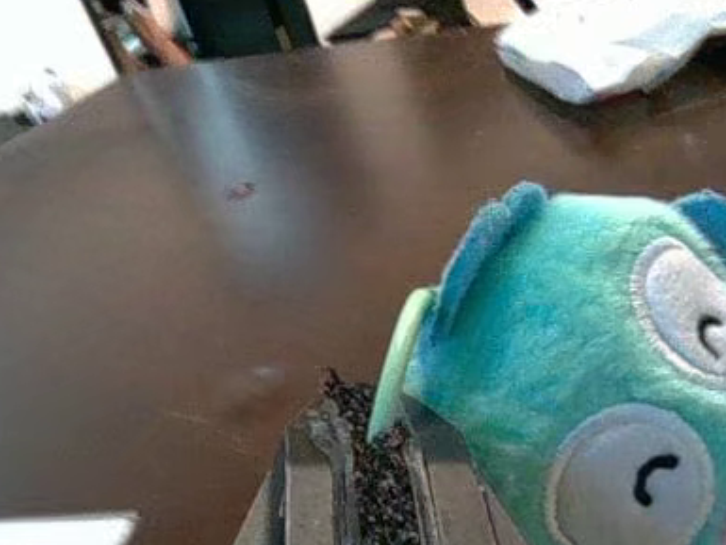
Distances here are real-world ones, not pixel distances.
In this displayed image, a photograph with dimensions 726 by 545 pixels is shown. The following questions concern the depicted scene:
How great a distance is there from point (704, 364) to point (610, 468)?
20 mm

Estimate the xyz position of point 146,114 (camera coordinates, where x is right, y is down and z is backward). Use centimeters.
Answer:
(-24.0, -17.5, -83.7)

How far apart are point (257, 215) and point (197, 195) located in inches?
3.59

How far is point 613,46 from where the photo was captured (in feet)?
1.551

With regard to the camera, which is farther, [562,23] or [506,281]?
[562,23]

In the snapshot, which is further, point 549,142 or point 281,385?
point 549,142

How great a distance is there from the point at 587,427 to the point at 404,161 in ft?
1.357

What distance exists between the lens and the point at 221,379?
358 mm

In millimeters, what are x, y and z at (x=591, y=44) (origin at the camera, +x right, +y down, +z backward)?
(135, -135, -482)

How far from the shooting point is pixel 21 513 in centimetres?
31.3

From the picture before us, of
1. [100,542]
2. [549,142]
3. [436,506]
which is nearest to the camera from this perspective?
[436,506]

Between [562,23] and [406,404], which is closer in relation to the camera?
[406,404]

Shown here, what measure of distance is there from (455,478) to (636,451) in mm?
29

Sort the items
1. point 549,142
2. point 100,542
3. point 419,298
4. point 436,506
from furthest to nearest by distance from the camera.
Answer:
point 549,142 > point 100,542 > point 419,298 > point 436,506

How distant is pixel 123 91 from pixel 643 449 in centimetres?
94.3

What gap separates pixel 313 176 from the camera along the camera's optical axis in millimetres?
536

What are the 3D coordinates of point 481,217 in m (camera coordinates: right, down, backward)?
(0.017, -0.008, -0.115)

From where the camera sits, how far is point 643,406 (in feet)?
0.346

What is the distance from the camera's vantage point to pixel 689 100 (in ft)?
1.474

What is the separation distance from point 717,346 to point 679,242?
0.017 metres

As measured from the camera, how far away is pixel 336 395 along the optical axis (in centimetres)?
10.6

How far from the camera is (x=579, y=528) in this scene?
108mm

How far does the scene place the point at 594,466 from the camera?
10.5 cm
